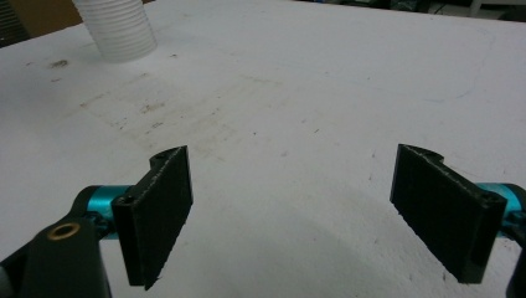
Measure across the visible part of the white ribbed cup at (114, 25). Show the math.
Physical size ~ 6.6 cm
Endpoints: (91, 35), (145, 14)
Size in the image = sqrt((145 - 91)**2 + (35 - 14)**2) = 58 px
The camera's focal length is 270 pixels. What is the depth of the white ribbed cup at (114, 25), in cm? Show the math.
Depth = focal length * physical size / size in the image = 270 * 6.6 / 58 = 30.7 cm
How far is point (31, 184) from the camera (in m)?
0.182
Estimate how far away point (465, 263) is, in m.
0.067
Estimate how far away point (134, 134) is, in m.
0.212
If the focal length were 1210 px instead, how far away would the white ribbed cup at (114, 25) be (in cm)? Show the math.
Depth = focal length * physical size / size in the image = 1210 * 6.6 / 58 = 137.7 cm
